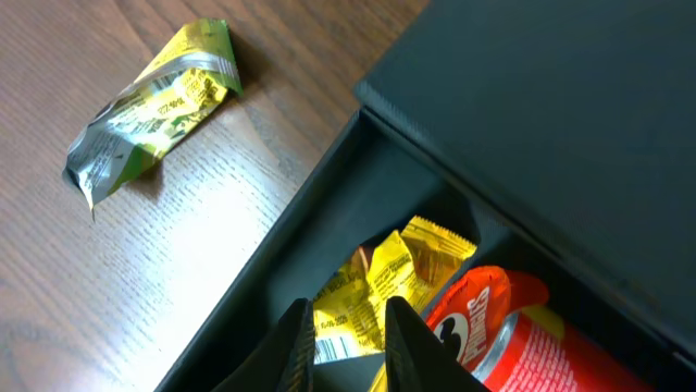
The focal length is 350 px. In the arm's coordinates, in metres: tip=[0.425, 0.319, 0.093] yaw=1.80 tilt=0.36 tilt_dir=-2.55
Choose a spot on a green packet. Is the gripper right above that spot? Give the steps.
Green packet: at (165, 102)
Spot straight below the gripper: (369, 245)
Error right in the image ≈ -0.096 m
Error up in the image ≈ 0.072 m
Image right, in the arm's axes = (cos(yaw), sin(yaw)) = (cos(1.80), sin(1.80)) = (-0.227, 0.974)
Image up, in the arm's axes = (-sin(yaw), cos(yaw)) = (-0.974, -0.227)
Move = error right × image right + error up × image up = -0.096 × (-0.227, 0.974) + 0.072 × (-0.974, -0.227) = (-0.048, -0.110) m
Goal = tip + move = (0.425, 0.319) + (-0.048, -0.110) = (0.377, 0.209) m
Distance to move = √((-0.048)² + (-0.110)²) = 0.120 m
Lined up (within 0.02 m)? 0.120 ≥ 0.02, so no
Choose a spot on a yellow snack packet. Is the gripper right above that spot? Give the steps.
Yellow snack packet: at (419, 256)
Spot straight below the gripper: (369, 245)
Error right in the image ≈ 0.024 m
Error up in the image ≈ 0.002 m
Image right, in the arm's axes = (cos(yaw), sin(yaw)) = (cos(1.80), sin(1.80)) = (-0.227, 0.974)
Image up, in the arm's axes = (-sin(yaw), cos(yaw)) = (-0.974, -0.227)
Move = error right × image right + error up × image up = 0.024 × (-0.227, 0.974) + 0.002 × (-0.974, -0.227) = (-0.007, 0.023) m
Goal = tip + move = (0.425, 0.319) + (-0.007, 0.023) = (0.418, 0.342) m
Distance to move = √((-0.007)² + 0.023²) = 0.024 m
Lined up (within 0.02 m)? 0.024 ≥ 0.02, so no
